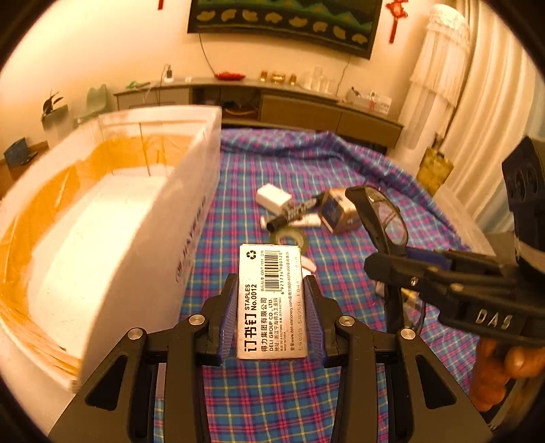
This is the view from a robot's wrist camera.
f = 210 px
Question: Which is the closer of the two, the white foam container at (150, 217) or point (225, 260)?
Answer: The white foam container at (150, 217).

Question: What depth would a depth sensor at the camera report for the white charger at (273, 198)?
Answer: 282 mm.

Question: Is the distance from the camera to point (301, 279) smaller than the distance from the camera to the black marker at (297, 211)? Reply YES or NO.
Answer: YES.

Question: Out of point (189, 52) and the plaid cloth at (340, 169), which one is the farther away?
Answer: Point (189, 52).

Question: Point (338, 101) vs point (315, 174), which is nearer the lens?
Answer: Point (315, 174).

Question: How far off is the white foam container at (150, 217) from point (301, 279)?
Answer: 92 mm.

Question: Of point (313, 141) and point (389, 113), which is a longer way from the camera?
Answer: Point (389, 113).

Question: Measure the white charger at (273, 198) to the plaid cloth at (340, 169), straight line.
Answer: 200 mm.

